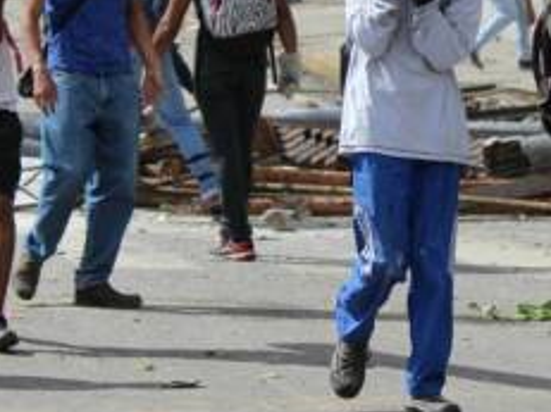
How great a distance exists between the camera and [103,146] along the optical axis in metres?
12.4

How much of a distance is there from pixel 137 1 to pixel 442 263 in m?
3.08

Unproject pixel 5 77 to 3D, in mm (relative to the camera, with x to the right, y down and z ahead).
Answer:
(-1000, -478, 11516)

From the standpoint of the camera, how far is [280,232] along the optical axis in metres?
15.2

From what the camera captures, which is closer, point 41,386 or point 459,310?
point 41,386

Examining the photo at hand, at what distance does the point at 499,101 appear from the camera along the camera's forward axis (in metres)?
19.1

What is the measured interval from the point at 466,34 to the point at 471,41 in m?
0.08

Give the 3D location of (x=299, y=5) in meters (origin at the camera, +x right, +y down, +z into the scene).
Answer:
(0.23, -1.96, 30.33)

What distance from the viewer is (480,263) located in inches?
553

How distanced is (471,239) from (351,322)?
5.05m

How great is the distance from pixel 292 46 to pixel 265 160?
328 centimetres

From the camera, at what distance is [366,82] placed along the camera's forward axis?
979 centimetres

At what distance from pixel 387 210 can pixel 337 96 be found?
11554 millimetres

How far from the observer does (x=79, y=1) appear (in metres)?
12.3

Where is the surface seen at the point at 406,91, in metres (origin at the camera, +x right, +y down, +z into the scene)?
(0.41, -0.36, 9.72)

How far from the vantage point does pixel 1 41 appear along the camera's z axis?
11.5m

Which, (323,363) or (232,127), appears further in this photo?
(232,127)

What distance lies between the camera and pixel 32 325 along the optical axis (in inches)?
475

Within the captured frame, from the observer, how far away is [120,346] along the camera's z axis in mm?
11526

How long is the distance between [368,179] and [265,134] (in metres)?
6.91
